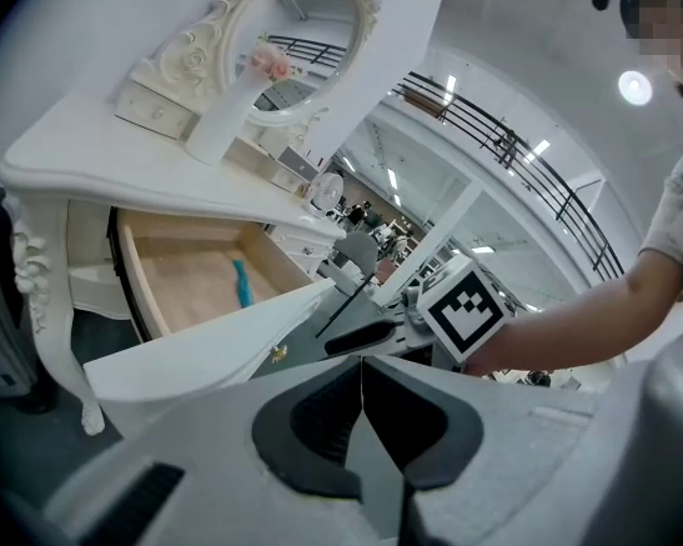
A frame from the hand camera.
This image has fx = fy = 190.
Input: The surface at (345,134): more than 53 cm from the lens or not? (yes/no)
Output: yes
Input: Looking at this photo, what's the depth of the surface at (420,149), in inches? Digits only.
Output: 105.2
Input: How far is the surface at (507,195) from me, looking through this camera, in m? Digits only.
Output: 2.038
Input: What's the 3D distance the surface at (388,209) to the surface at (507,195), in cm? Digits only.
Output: 269.3
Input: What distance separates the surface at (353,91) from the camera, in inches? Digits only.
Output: 27.5
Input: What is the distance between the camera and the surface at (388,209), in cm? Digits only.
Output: 436.8
